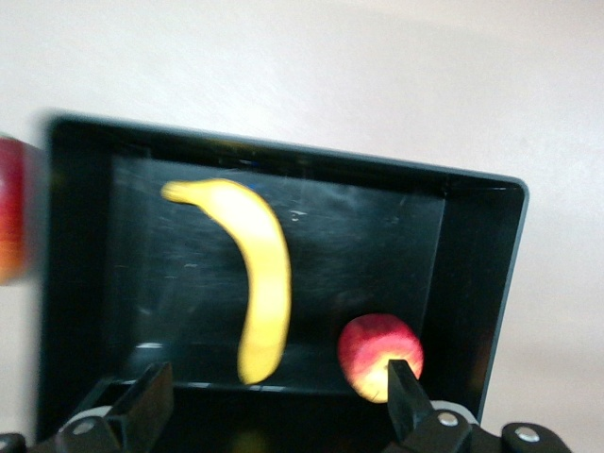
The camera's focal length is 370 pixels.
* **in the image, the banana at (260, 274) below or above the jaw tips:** above
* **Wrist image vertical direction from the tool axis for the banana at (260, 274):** up
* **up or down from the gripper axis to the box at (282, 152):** up
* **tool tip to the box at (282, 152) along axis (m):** 0.094
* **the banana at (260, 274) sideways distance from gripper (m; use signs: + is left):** 0.027
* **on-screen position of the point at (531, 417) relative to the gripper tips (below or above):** below
